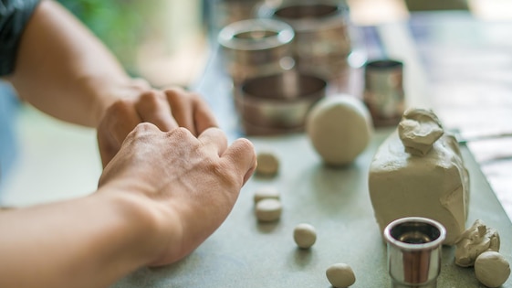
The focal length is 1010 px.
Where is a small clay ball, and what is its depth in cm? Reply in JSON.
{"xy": [339, 128], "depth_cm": 94.5}
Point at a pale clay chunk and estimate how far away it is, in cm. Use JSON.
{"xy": [420, 176], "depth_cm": 78.0}
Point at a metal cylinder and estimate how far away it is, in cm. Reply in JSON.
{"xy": [413, 264], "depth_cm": 68.7}
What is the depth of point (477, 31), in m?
1.29
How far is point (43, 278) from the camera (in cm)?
61.1
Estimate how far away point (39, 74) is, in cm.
101.4
